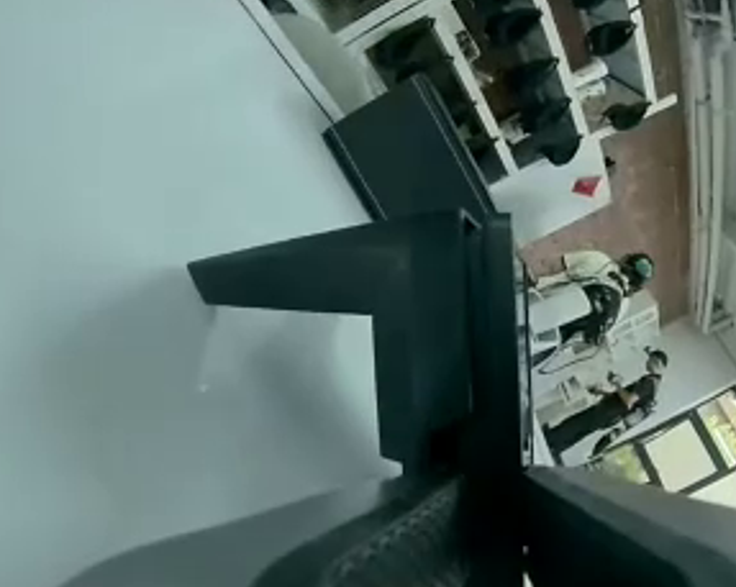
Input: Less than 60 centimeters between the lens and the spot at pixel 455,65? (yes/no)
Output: no
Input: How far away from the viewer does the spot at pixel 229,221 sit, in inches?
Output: 7.1
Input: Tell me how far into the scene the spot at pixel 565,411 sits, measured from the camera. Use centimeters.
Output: 344.6
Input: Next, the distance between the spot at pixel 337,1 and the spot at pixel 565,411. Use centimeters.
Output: 383.0
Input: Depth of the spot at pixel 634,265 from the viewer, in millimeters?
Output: 1713
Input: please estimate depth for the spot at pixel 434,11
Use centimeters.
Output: 130.7
